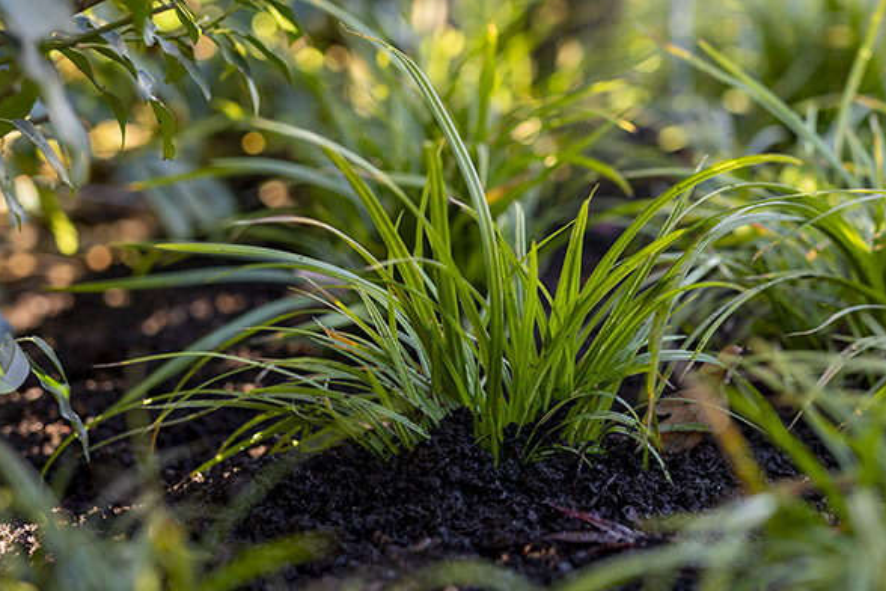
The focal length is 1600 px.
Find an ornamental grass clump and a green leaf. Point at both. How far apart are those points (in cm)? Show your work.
Ornamental grass clump: at (463, 315), depth ~ 93.4 cm
Green leaf: at (59, 391), depth ~ 79.9 cm
Offset across the image ~ 18.6 cm
Depth offset = 93.4 - 79.9 = 13.5 cm
Distance = sqrt(offset across the image**2 + depth offset**2) = sqrt(18.6**2 + 13.5**2) = 23.0 cm
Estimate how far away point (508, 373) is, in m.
0.885
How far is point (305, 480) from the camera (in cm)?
85.8
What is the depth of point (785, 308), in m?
0.990
